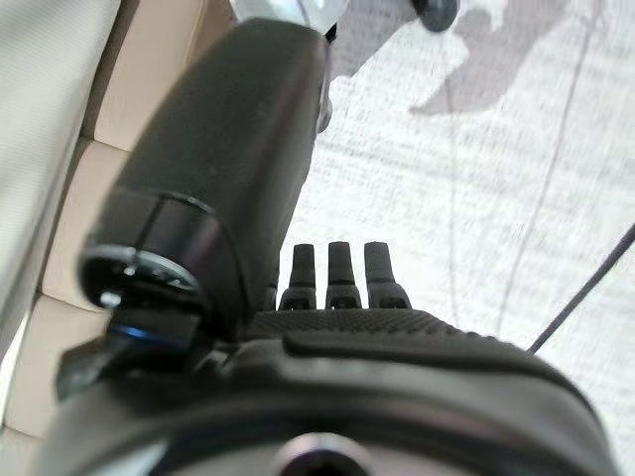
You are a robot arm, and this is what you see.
camera to the spot at (602, 261) distance pls
[centimeters]
It's about 59.5 centimetres away.
Please identify which of the spot at (542, 225) and the spot at (157, 51) is nearest the camera.
That's the spot at (157, 51).
Check whether the spot at (148, 26) lies at a greater depth than the spot at (479, 226). Answer yes or no.
No.
Distance of the spot at (338, 163) from the lens, in centimeters?
Roughly 64.6 centimetres.
Estimate depth: the spot at (396, 51). [centimeters]
60.7 centimetres, roughly.
Taking depth into account, what's the distance between the spot at (479, 226) and the spot at (157, 51), in centimeters?
Straight line: 66.0 centimetres.
